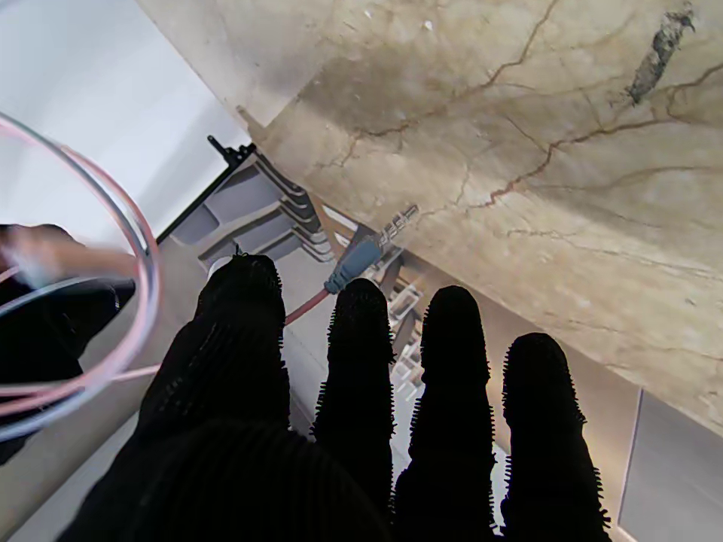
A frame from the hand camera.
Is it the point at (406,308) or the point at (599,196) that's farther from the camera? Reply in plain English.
Of the pair the point at (406,308) and the point at (599,196), the one farther out is the point at (406,308).
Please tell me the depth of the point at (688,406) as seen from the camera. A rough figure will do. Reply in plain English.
The range from the camera to the point at (688,406) is 346 mm.
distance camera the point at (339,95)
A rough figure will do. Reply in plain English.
The point at (339,95) lies at roughly 375 mm from the camera.
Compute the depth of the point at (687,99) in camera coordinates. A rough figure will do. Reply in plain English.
From the lens, the point at (687,99) is about 157 mm away.
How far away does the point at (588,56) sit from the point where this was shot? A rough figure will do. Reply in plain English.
Looking through the camera, the point at (588,56) is about 173 mm away.
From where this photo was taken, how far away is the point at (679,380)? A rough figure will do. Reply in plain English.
The distance from the camera to the point at (679,380) comes out to 324 mm.
